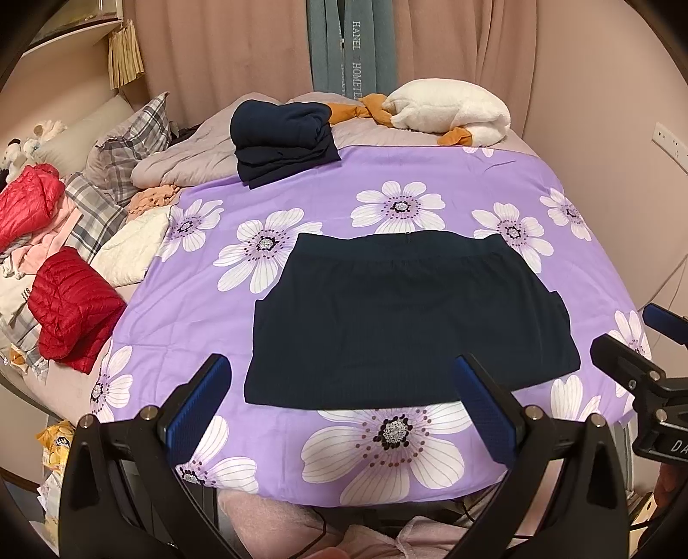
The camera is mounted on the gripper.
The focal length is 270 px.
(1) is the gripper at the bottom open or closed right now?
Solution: open
(2) From the camera's point of view, which is nearer: the spot @ column 400, row 318 or the surface at column 292, row 123?
Solution: The spot @ column 400, row 318 is nearer.
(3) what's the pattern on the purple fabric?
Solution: big white flowers
(4) Can you tell me whether the surface at column 180, row 233 or the surface at column 517, row 357 is closer to the camera?
Solution: The surface at column 517, row 357 is nearer the lens.
(5) Can you see whether the surface at column 200, row 275 or the surface at column 362, row 294 is farther from the camera?
Solution: The surface at column 200, row 275 is deeper.
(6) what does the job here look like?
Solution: folding clothes on a bed
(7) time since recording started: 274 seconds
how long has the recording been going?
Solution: 274 seconds
(8) How far is the purple bed sheet @ column 327, row 194 from where the picture was taken?
Solution: It's roughly 66.0 centimeters from the lens.
